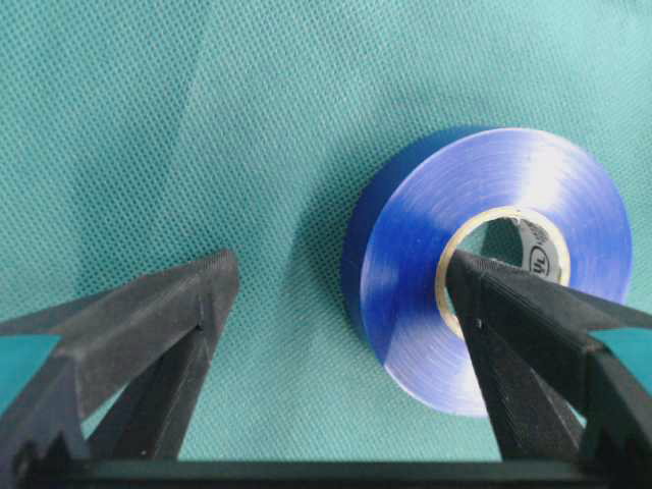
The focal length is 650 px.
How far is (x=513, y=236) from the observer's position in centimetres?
17.8

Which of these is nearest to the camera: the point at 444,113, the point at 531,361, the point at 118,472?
the point at 118,472

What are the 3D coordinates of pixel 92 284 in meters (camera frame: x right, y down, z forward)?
(-0.053, 0.011, 0.155)

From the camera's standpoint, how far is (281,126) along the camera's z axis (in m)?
0.16

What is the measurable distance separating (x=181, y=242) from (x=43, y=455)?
7.7 cm

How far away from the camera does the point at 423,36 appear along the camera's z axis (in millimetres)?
160

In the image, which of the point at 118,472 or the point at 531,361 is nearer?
the point at 118,472

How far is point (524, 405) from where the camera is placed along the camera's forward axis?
128 mm

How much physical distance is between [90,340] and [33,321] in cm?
1.6

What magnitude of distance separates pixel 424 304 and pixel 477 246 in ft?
0.10

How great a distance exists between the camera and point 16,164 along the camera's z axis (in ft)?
0.47

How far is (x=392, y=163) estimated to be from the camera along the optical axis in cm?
16.2

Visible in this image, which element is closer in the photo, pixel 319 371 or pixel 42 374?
pixel 42 374

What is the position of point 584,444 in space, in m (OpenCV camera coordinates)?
(0.039, 0.030, 0.094)

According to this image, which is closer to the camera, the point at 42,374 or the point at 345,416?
the point at 42,374

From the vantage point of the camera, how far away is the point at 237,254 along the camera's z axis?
16.2cm

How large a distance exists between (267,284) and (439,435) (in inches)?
2.73

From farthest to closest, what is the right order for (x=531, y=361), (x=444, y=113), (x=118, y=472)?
(x=444, y=113) > (x=531, y=361) > (x=118, y=472)

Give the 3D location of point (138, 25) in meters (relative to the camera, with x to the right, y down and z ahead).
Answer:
(-0.040, -0.048, 0.144)

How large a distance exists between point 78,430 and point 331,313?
0.287ft

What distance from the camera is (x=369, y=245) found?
0.491 feet

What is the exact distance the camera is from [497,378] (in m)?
0.13
